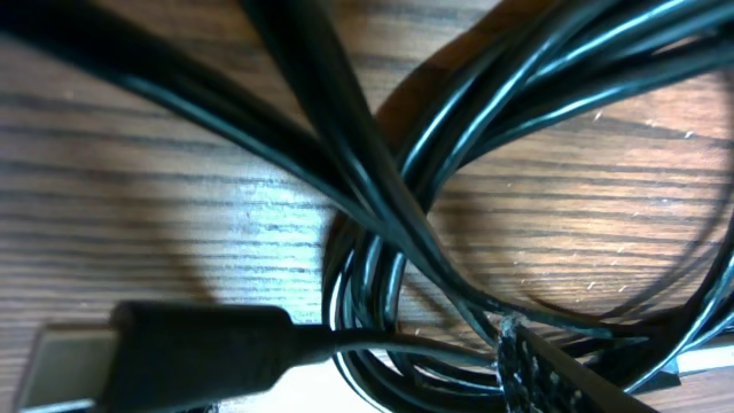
Question: Let me know the depth of the spot at pixel column 538, row 371. No need to be exact.
Answer: 7 cm

Question: Looking at this photo, is the spot at pixel column 406, row 149 farther from the camera than the spot at pixel column 482, row 345?
Answer: no

Question: Depth to the spot at pixel column 607, row 234, please. No need to be exact.
Answer: 9 cm

Question: How far from the camera would you say the spot at pixel column 690, row 164 is? No need to be exact.
Answer: 8 cm

Question: Compute the norm of the vector from the spot at pixel column 690, row 164 to the spot at pixel column 482, row 345. No need to be exact.
Answer: 8 cm

Question: Would you say the spot at pixel column 142, row 200 sits under 10 cm away from the camera?
Answer: yes

Question: i need the depth for the spot at pixel column 563, row 69
No need to be exact.
Answer: 6 cm

